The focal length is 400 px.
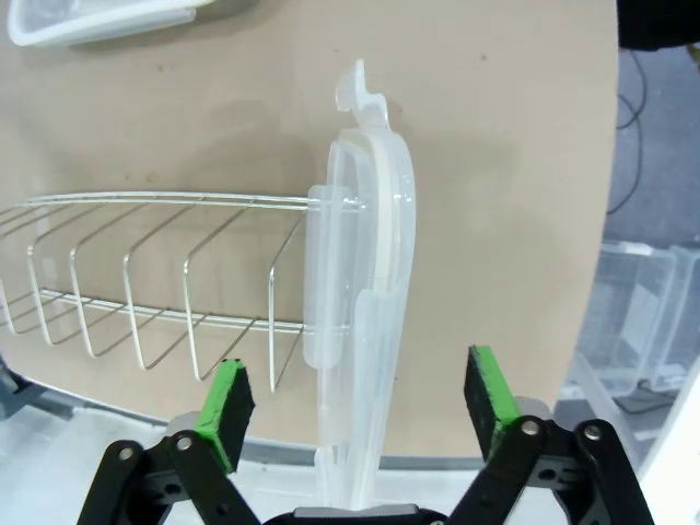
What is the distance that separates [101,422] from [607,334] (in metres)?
2.06

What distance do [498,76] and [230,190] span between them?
0.606 ft

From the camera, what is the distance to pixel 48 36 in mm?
162

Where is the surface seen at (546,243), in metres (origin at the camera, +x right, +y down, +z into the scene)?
(0.129, -0.019, 0.243)

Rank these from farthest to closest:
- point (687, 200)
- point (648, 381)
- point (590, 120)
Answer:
point (648, 381) > point (687, 200) > point (590, 120)

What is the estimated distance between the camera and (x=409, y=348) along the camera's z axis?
27.9cm

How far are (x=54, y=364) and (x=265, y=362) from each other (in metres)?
0.26

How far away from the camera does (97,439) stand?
4.511 ft

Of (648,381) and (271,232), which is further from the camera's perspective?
(648,381)

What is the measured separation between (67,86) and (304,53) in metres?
0.20

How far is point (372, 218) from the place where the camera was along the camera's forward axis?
98 millimetres

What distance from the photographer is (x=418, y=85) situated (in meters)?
0.22

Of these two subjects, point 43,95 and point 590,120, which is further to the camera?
point 43,95

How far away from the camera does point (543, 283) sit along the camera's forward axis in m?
0.25

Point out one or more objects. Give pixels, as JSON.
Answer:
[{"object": "upright clear lid", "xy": [361, 305]}, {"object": "wire rack", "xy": [165, 275]}]

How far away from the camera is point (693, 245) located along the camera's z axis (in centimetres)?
103.0

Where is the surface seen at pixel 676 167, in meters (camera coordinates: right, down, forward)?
(1.072, -0.342, 0.961)

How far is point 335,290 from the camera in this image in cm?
26.5
